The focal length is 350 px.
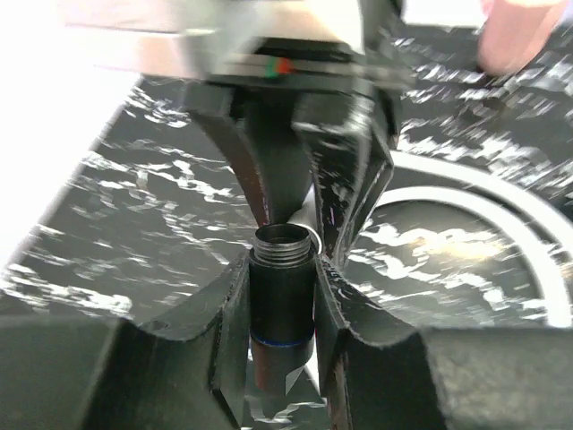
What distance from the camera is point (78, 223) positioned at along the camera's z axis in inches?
20.36

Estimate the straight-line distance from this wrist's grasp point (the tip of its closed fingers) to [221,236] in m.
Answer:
0.32

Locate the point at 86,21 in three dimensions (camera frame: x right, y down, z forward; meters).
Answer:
(-0.043, -0.042, 0.074)

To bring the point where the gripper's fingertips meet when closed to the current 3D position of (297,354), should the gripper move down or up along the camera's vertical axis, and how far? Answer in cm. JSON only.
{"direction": "down", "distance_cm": 3.3}

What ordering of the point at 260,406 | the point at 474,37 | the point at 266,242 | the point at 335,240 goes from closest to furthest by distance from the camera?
the point at 266,242 → the point at 335,240 → the point at 260,406 → the point at 474,37

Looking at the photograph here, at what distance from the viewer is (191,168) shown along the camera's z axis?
52.7cm

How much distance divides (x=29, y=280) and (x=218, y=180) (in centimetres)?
30.1

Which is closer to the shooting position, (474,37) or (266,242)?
(266,242)

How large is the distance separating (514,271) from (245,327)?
1.225 ft

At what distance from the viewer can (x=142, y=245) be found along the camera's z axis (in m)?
0.48

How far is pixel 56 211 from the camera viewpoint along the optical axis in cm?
53.7

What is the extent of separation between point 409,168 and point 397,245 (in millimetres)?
110

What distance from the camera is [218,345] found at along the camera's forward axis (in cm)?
6.2

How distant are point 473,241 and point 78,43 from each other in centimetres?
41.5

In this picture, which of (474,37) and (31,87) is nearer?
(31,87)

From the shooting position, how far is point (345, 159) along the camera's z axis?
0.12 m

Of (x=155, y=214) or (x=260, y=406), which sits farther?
(x=155, y=214)

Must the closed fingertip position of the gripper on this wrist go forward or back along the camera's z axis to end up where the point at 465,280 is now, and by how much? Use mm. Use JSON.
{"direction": "forward", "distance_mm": 228}

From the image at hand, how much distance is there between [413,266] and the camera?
39.5 centimetres

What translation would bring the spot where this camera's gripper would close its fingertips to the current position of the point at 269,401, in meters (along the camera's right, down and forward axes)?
(-0.017, 0.169, 0.208)

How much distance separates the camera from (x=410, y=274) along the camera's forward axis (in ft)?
1.28

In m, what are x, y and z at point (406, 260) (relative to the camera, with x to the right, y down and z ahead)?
(0.136, 0.048, 0.400)

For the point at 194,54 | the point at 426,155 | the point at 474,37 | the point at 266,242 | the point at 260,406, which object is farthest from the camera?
the point at 474,37

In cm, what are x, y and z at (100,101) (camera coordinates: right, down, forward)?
(-32.3, -20.1, 59.8)

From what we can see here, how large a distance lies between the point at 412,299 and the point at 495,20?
0.37 metres

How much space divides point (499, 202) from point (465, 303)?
13.2cm

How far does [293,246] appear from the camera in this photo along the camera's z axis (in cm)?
11.9
